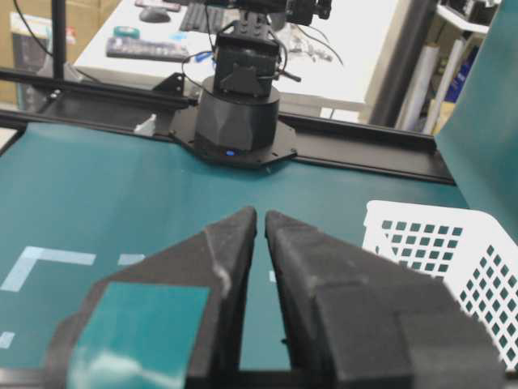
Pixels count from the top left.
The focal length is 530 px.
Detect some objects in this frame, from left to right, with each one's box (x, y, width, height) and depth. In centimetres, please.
black computer mouse: [139, 7, 32, 16]; 159.8 cm
white plastic basket: [363, 201, 155, 170]; 55.2 cm

